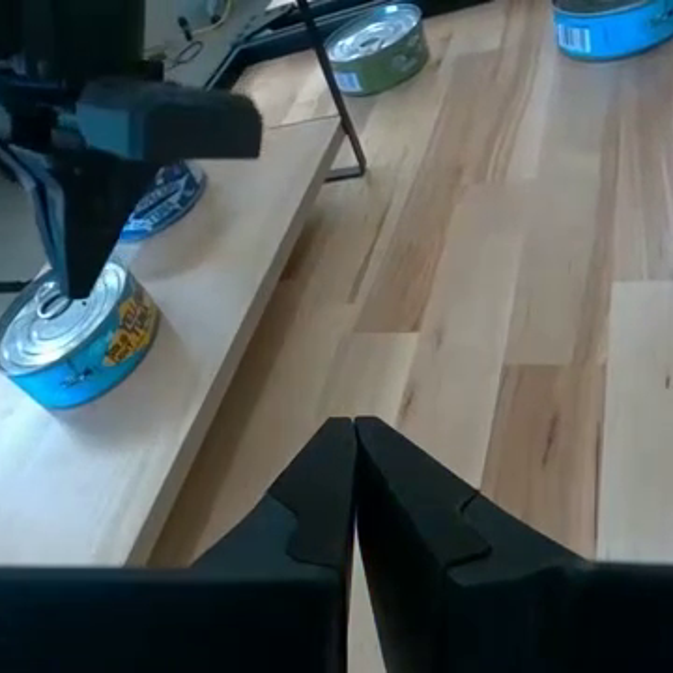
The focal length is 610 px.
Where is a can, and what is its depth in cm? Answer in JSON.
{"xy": [68, 346], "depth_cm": 29.2}
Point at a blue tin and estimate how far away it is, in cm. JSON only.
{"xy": [169, 202], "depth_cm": 38.9}
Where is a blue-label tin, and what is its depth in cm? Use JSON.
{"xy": [595, 40], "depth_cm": 39.3}
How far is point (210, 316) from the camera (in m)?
0.315
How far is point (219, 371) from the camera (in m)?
0.286
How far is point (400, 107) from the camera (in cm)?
46.7
